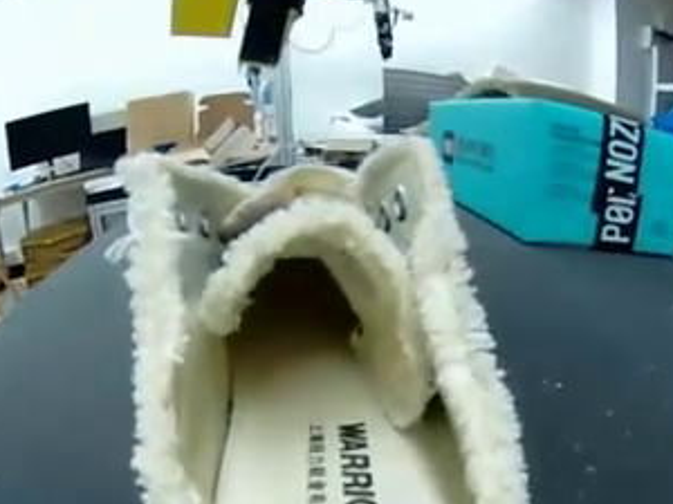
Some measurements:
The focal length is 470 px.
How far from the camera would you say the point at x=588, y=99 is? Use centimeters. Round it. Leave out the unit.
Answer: 181
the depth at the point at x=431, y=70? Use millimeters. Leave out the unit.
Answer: 3302
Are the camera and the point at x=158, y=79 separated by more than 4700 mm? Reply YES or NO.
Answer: NO
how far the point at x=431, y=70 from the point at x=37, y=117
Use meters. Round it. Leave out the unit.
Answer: 2.71
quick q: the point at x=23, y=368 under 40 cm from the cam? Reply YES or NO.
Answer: YES
